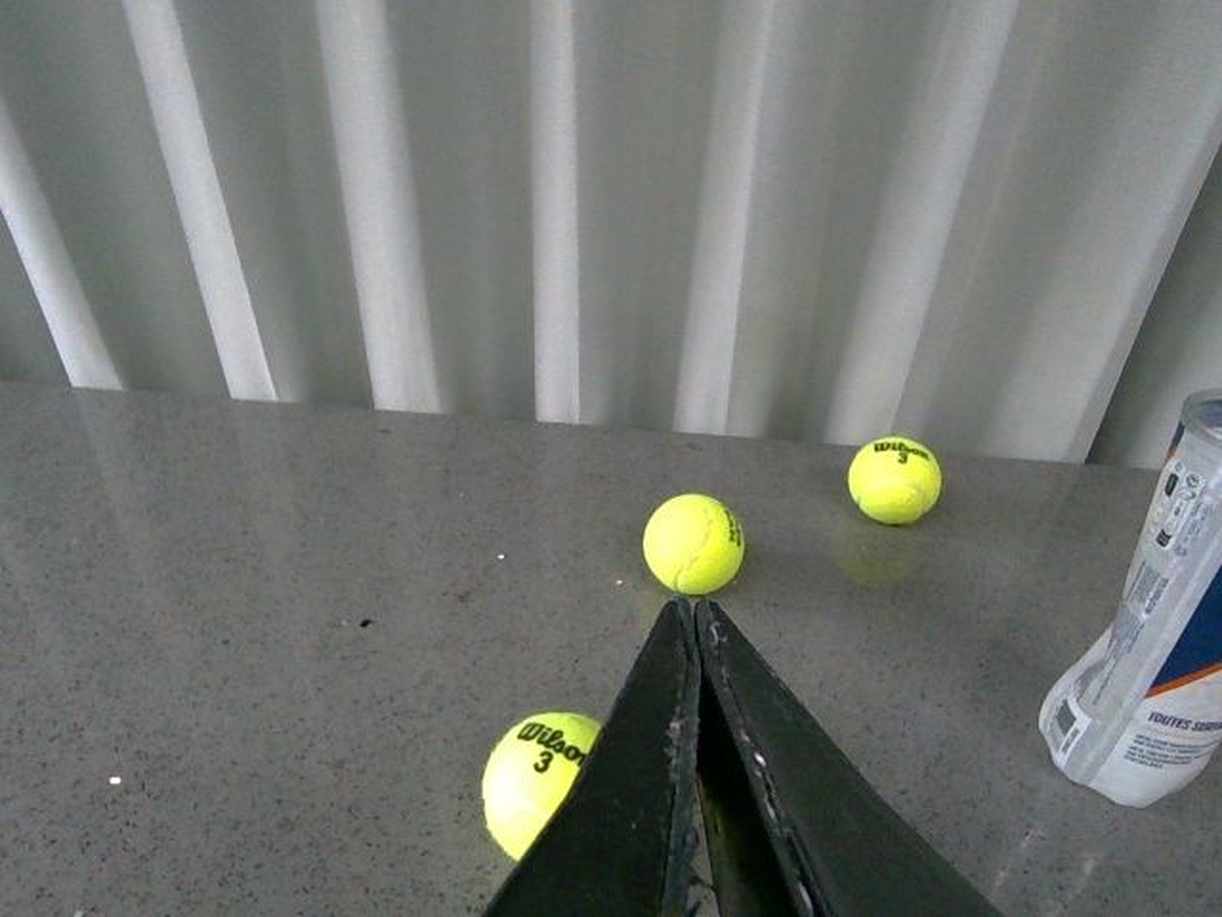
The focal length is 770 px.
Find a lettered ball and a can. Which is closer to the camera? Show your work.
Lettered ball: pixel (892, 472), depth ≈ 57.3 cm
Can: pixel (1131, 721), depth ≈ 36.6 cm
Comparison: 36.6 < 57.3
Answer: can
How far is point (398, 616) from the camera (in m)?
0.48
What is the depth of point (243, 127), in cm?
59.4
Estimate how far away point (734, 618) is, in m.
0.50
